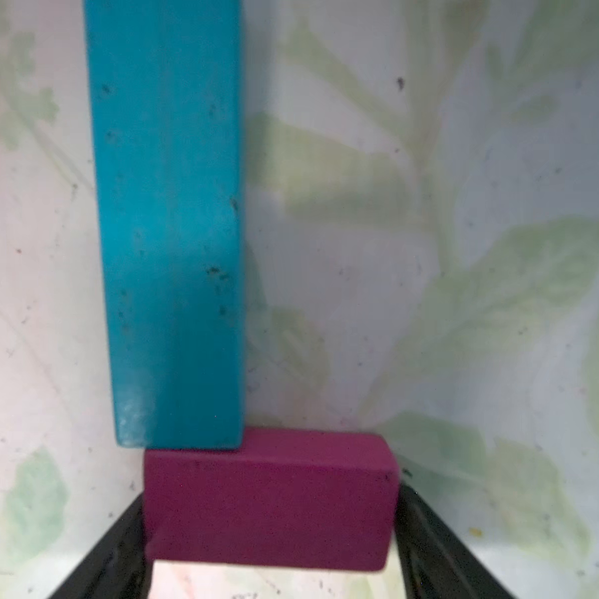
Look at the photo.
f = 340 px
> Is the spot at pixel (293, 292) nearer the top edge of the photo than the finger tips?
yes
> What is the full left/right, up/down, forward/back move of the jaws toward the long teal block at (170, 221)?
left by 0.8 inches; up by 2.8 inches; forward by 0.2 inches
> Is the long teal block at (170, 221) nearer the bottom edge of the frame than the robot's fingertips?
no
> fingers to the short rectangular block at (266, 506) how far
0.7 inches
